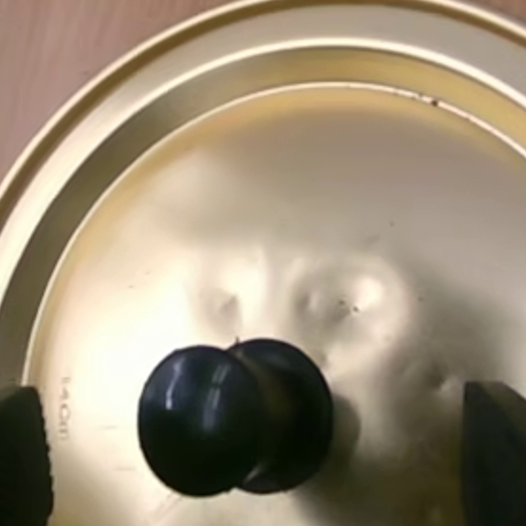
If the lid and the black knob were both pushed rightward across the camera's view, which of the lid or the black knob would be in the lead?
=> the lid
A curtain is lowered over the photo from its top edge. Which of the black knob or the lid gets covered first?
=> the lid
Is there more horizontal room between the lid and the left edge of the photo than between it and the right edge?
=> yes
